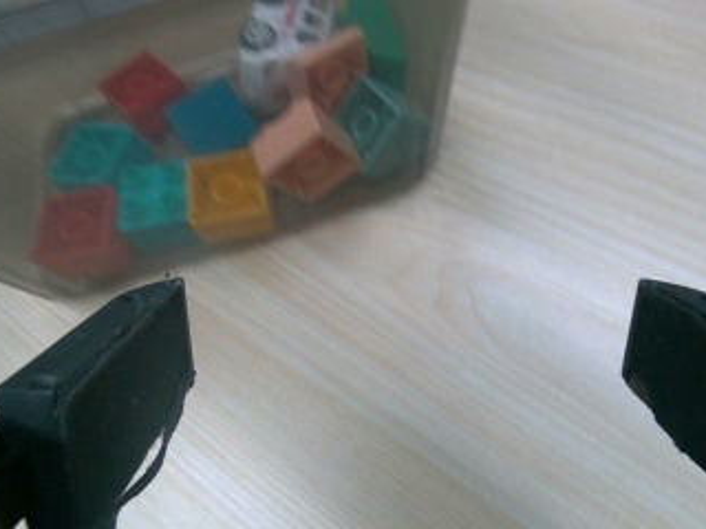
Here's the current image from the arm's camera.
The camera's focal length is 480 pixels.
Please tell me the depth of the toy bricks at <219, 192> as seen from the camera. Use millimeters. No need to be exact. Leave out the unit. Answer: 176
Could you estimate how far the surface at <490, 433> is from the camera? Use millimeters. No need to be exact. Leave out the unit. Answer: 171
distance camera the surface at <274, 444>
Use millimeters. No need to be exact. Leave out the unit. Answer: 179
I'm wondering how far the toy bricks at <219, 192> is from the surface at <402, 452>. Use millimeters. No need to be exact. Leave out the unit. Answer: 115
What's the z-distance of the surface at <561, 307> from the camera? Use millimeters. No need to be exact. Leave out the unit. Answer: 188
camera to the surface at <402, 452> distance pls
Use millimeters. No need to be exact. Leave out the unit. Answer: 172
